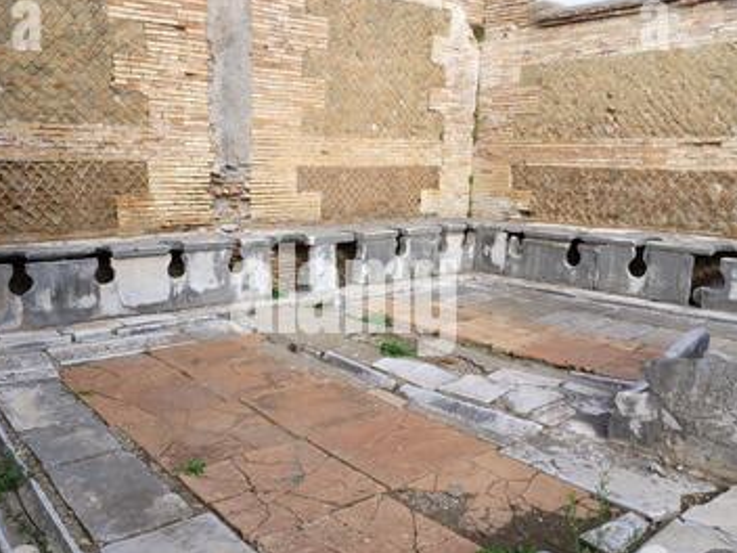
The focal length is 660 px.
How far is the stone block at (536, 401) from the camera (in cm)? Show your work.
Edge pixels: (511, 411), (555, 390)
Actual span: about 33.0 cm
Span in the image = sqrt((555 - 511)^2 + (411 - 390)^2) = 49 px
Distance = focal length * actual span / span in the image = 660 * 33.0 / 49 = 444.5 cm
